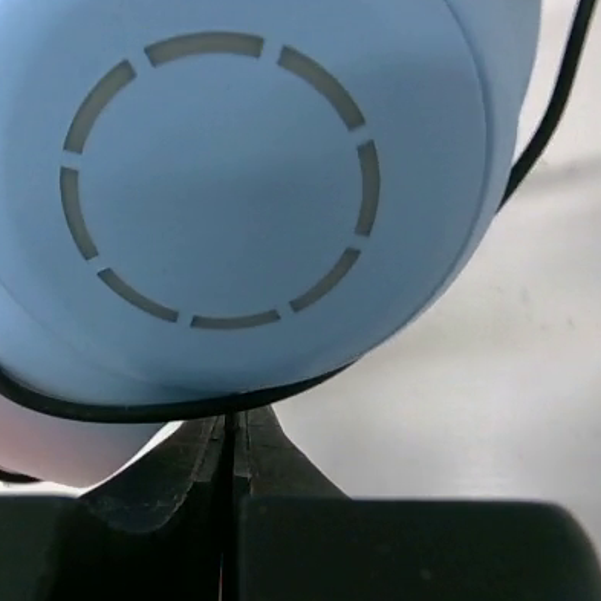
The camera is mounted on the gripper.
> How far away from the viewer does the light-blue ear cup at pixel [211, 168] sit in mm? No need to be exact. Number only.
74
